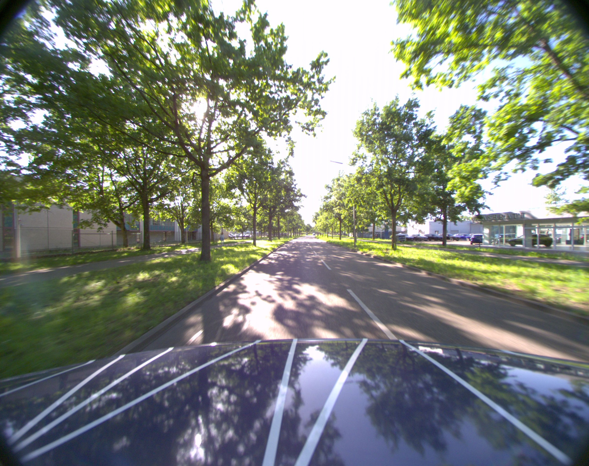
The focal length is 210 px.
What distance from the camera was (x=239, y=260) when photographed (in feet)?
37.4

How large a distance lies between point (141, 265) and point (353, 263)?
10689mm

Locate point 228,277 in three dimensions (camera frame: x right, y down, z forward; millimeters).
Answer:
(-2495, 1561, 7699)

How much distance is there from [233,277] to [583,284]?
10649mm

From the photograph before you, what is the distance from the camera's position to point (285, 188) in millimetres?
24153

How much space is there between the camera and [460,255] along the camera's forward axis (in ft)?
45.3

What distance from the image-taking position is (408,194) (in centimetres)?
1512

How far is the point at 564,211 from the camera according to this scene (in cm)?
1153

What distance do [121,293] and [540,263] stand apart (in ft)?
55.5

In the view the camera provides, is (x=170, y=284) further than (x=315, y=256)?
No

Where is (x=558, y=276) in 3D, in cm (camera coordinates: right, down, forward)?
(875, 137, 688)

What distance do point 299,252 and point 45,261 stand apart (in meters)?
15.9

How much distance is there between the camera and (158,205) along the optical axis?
69.4 ft

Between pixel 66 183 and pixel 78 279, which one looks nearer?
pixel 78 279

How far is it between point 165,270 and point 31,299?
402cm

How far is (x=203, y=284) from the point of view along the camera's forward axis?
21.8 feet

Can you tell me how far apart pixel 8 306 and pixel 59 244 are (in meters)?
29.3

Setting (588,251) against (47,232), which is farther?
(47,232)

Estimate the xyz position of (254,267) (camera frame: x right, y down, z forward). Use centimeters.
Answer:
(-208, 161, 1039)

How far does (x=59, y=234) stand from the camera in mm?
24390

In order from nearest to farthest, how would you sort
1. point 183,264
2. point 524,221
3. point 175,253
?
1. point 183,264
2. point 175,253
3. point 524,221

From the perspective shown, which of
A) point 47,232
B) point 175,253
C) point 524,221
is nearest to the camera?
point 175,253

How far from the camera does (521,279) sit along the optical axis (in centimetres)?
675
